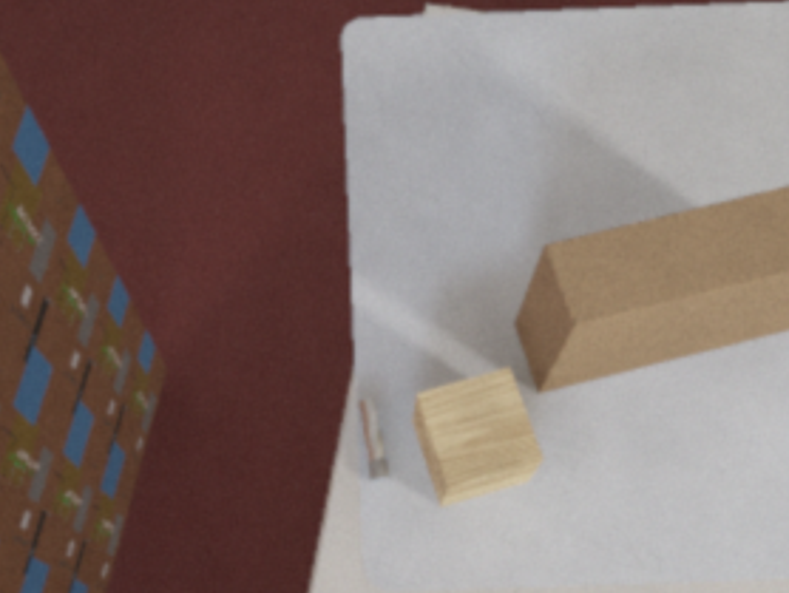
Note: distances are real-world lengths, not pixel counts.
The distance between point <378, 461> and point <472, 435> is 2.3 inches.
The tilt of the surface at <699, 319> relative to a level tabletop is 90°.
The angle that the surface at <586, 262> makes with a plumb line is 90°.
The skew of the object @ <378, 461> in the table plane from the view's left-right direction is 81°.
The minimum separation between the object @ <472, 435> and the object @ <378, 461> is 0.7 inches.
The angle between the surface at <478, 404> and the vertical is 90°.
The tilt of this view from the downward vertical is 23°.
